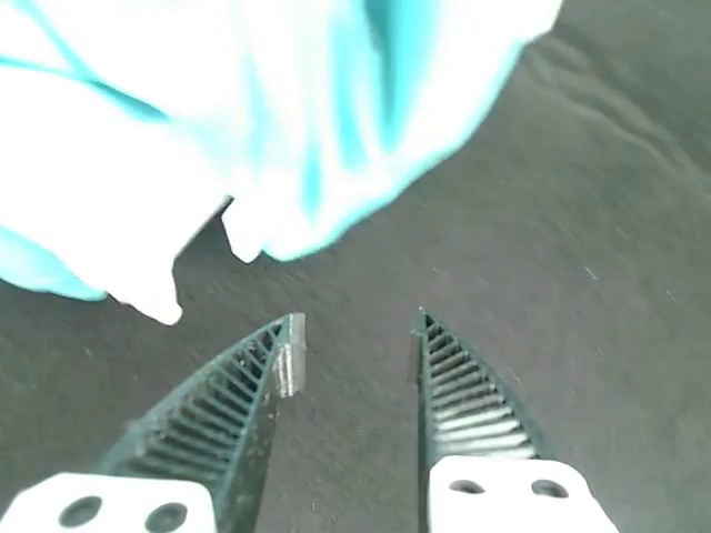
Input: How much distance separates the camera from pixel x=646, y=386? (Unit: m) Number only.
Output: 0.202
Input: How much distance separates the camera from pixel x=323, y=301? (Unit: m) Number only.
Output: 0.200
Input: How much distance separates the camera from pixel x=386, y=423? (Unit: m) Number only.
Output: 0.211
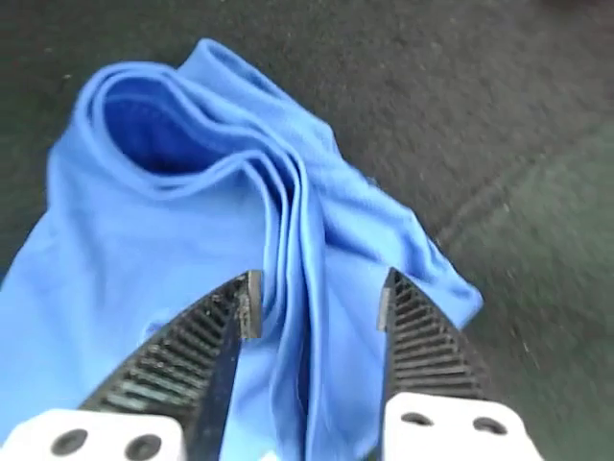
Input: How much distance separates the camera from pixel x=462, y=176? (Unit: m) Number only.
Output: 0.159
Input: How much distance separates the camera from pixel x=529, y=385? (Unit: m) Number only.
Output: 0.168
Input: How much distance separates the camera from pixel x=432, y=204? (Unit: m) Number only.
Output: 0.161
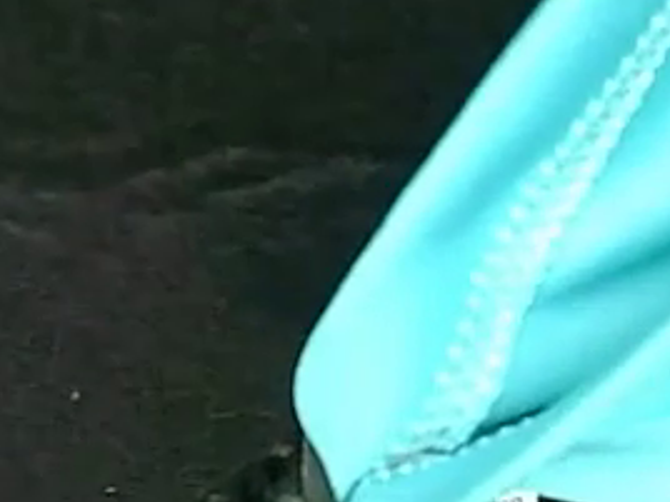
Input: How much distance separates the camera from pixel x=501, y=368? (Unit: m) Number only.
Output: 0.136
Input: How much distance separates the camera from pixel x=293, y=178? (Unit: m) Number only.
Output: 0.162
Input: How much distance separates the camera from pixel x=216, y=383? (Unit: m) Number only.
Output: 0.174
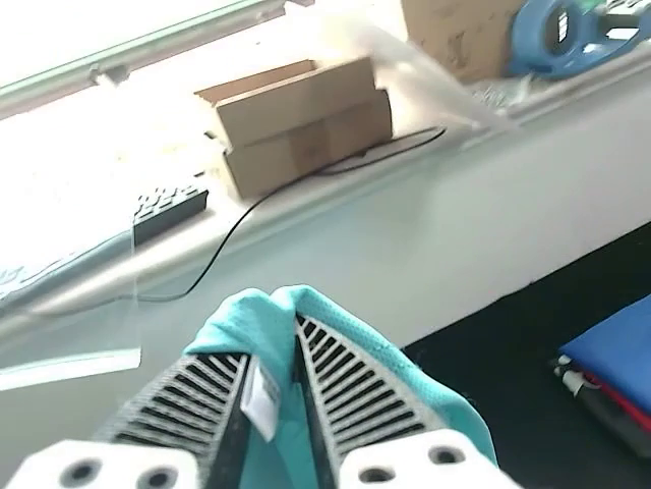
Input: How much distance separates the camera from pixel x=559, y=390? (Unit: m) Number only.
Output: 0.604
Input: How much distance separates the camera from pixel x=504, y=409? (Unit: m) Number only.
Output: 0.599
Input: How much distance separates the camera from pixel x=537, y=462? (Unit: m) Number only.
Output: 0.526
